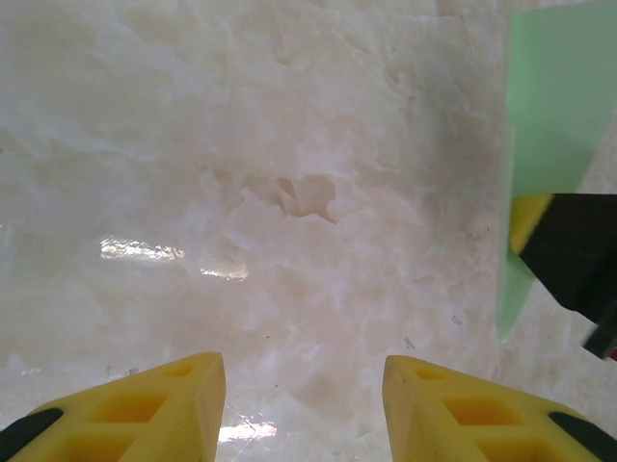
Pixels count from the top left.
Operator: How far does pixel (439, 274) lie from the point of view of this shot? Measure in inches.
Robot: 11.1 inches.
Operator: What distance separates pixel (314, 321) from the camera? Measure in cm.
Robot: 22.3 centimetres.
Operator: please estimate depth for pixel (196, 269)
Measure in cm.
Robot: 18.6 centimetres.
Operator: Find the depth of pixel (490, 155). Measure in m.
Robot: 0.316 metres.
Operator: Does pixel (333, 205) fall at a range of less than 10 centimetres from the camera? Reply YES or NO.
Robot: NO.
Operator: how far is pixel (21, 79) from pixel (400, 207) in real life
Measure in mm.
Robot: 215 millimetres.
